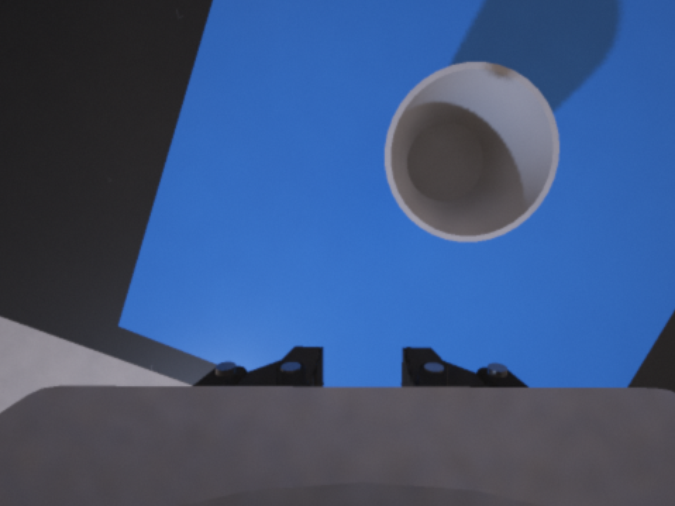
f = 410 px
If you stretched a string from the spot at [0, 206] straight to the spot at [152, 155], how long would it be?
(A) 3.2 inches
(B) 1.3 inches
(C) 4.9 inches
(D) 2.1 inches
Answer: C
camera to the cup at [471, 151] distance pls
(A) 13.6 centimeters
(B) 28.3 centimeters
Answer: B
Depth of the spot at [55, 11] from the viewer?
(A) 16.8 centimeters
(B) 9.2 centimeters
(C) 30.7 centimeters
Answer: C
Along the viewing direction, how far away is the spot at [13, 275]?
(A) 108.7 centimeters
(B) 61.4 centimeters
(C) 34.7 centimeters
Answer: C
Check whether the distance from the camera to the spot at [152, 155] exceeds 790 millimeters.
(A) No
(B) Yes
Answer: A
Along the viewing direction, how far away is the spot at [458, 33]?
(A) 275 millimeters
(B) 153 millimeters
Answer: A
